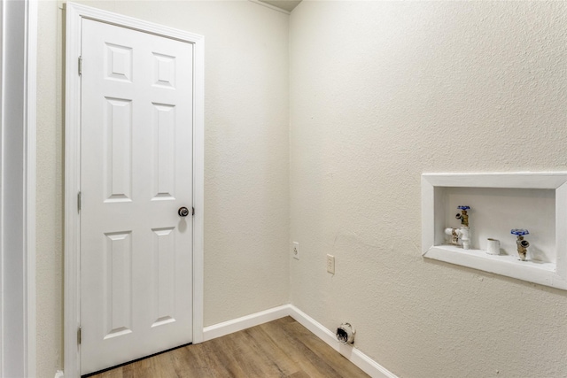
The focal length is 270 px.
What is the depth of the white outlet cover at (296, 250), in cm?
211.7
